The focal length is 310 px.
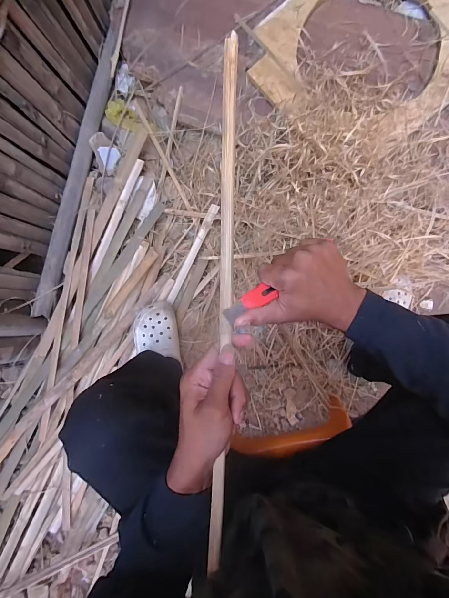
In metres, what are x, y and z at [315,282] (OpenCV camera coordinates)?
(0.094, -0.017, 0.321)

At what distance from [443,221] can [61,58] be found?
0.937 meters

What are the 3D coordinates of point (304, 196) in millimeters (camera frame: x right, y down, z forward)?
(176, -226, 683)

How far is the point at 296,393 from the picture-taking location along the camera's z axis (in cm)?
78.6

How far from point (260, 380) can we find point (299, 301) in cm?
49.5

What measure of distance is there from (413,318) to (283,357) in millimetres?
458

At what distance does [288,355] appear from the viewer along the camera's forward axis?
0.777 metres

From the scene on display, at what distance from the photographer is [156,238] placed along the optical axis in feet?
2.619

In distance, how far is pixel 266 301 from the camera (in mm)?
334

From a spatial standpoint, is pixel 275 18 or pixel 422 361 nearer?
pixel 422 361

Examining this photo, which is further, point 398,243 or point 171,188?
point 171,188

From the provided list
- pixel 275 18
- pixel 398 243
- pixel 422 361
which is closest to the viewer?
pixel 422 361

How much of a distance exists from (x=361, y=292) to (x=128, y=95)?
0.854 meters

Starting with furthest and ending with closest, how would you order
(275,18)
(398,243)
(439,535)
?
(275,18) → (398,243) → (439,535)

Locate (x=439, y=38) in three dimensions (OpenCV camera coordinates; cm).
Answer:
(49.1, -59.4, 70.9)

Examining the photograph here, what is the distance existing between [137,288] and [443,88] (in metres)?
0.812

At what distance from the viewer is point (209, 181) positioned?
77.9 cm

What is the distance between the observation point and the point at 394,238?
65.3 centimetres

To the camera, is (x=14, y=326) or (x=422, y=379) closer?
(x=422, y=379)

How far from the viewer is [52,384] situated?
733 millimetres

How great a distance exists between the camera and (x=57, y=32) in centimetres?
68.1

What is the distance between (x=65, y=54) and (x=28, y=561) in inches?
47.27

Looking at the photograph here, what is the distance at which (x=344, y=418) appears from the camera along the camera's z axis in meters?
0.657
